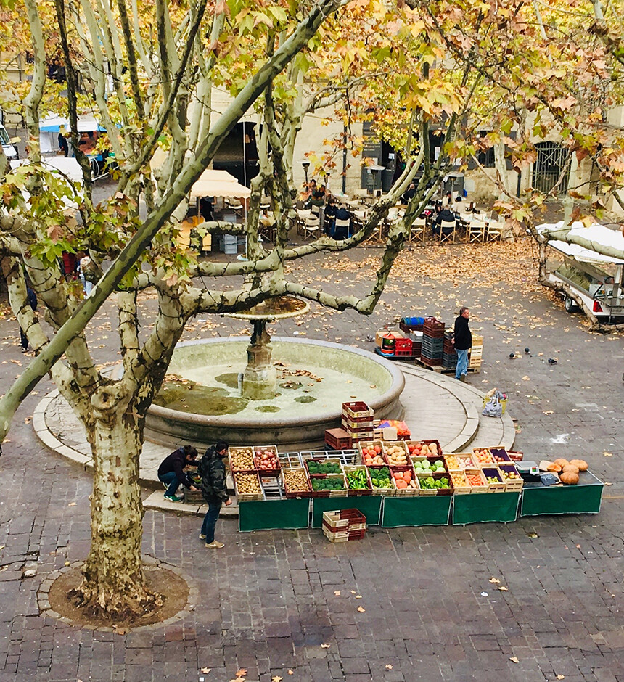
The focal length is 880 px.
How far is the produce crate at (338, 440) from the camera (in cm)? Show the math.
Edges: (324, 438), (351, 438)
Physical size ≈ 38.3 cm
Apparent size = 351 − 324 = 27 px
Distance from the camera = focal length × physical size / apparent size = 880 × 38.3 / 27 = 1248.3 cm
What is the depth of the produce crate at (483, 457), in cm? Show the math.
Edges: (473, 457), (493, 457)
Physical size ≈ 26.9 cm
Apparent size = 493 − 473 = 20 px
Distance from the camera = focal length × physical size / apparent size = 880 × 26.9 / 20 = 1183.6 cm
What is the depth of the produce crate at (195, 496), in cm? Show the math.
Edges: (182, 488), (205, 504)
Physical size ≈ 36.8 cm
Apparent size = √((205 − 182)² + (504 − 488)²) = 28 px
Distance from the camera = focal length × physical size / apparent size = 880 × 36.8 / 28 = 1156.6 cm
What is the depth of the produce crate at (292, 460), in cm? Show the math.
Edges: (279, 460), (301, 460)
Physical size ≈ 31.0 cm
Apparent size = 301 − 279 = 22 px
Distance from the camera = focal length × physical size / apparent size = 880 × 31.0 / 22 = 1240.0 cm
